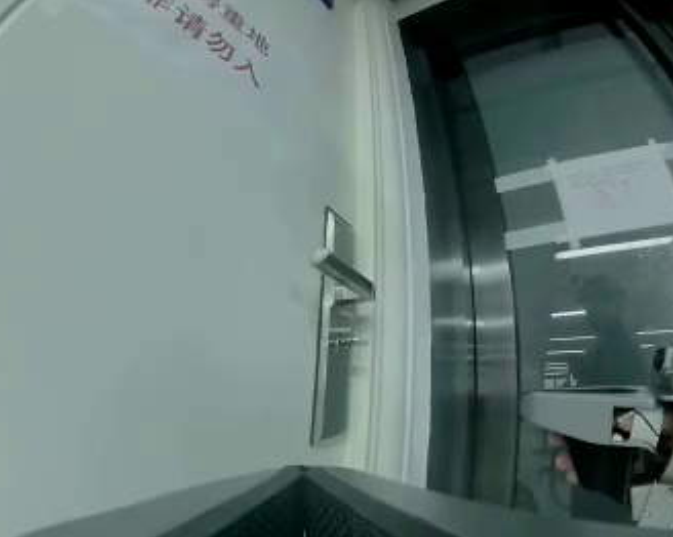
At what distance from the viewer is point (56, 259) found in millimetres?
167

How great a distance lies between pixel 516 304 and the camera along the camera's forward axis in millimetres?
736

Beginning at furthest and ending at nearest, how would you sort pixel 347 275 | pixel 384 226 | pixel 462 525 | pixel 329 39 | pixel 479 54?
1. pixel 479 54
2. pixel 329 39
3. pixel 384 226
4. pixel 347 275
5. pixel 462 525

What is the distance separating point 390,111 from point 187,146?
0.54m

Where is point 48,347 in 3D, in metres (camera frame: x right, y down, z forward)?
(-0.191, 0.046, 0.150)

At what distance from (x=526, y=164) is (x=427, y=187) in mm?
312

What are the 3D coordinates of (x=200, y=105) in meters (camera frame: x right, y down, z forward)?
(-0.140, -0.179, 0.299)

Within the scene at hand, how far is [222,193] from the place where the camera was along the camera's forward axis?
0.30 meters

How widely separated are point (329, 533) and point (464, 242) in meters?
0.82

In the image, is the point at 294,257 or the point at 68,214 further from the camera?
the point at 294,257

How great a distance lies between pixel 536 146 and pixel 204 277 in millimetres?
988

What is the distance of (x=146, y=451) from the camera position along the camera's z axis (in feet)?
0.61

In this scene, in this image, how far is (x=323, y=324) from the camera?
1.308ft

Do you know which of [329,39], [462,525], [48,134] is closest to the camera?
[462,525]

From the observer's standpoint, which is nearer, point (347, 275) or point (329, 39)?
point (347, 275)

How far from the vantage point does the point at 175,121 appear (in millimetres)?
270

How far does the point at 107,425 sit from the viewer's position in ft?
0.55

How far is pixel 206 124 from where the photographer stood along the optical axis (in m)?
0.30

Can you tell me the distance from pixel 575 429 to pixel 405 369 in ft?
1.07

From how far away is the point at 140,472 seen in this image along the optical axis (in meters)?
0.18

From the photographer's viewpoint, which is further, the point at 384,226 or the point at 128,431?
the point at 384,226

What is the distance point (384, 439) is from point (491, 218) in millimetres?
682

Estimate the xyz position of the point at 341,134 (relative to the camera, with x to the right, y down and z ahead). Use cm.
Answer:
(1.2, -24.5, 55.3)
